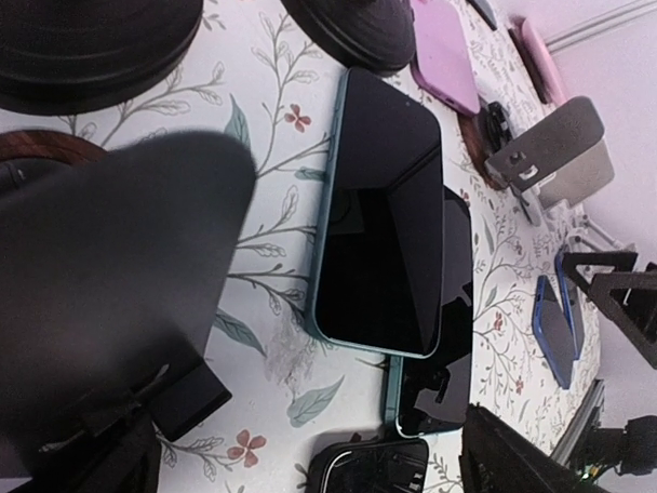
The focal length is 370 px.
(1) You're looking through the wrist camera. How would you move to aim straight at the teal-edged phone at column 377, row 262?
Solution: Right 3.0 cm; up 1.3 cm
(2) how far from the black phone at column 360, row 475 are the gripper tips right now
Solution: 6.5 cm
(3) how far do I still have to push forward to be even with the teal-edged phone at column 377, row 262
Solution: 7.7 cm
